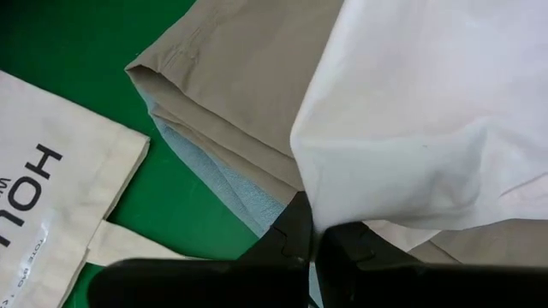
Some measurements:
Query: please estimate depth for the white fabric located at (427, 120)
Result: ~11.6 cm.
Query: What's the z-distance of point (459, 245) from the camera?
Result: ~12.3 cm.
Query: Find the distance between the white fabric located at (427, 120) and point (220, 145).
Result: ~10.7 cm.
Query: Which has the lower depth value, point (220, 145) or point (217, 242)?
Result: Point (220, 145).
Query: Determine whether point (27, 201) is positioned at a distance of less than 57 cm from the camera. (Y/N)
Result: Y.
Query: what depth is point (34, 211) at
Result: ~23.3 cm.
